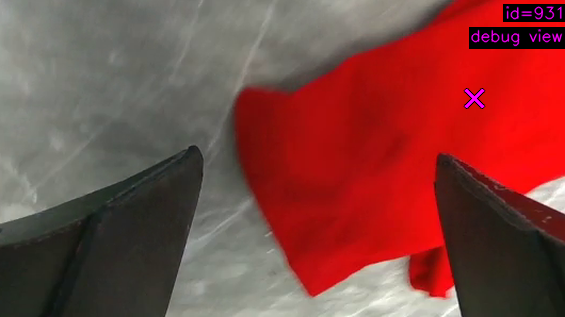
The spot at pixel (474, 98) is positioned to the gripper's right.
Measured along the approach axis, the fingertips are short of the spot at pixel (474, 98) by 5 centimetres.
